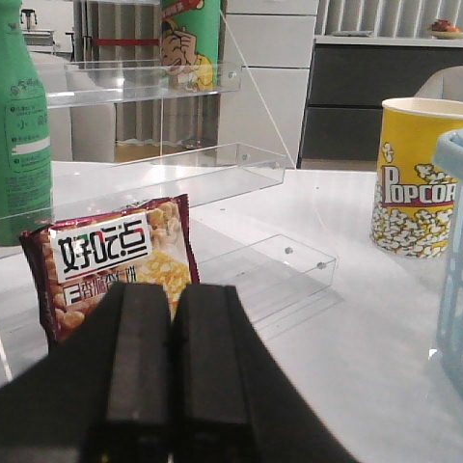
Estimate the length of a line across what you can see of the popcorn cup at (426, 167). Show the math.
Real size ≈ 20.0 cm
Opposite edges: (418, 258), (433, 99)
Size in pixels = √((433 - 418)² + (258 - 99)²) = 160 px
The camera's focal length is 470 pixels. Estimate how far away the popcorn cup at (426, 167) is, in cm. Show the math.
Distance from the camera = focal length · real size / size in pixels = 470 · 20.0 / 160 = 58.8 cm
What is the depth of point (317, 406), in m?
0.354
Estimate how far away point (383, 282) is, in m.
0.529
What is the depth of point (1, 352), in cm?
31.4
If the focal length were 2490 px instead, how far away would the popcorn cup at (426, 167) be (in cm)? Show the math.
Distance from the camera = focal length · real size / size in pixels = 2490 · 20.0 / 160 = 311.2 cm
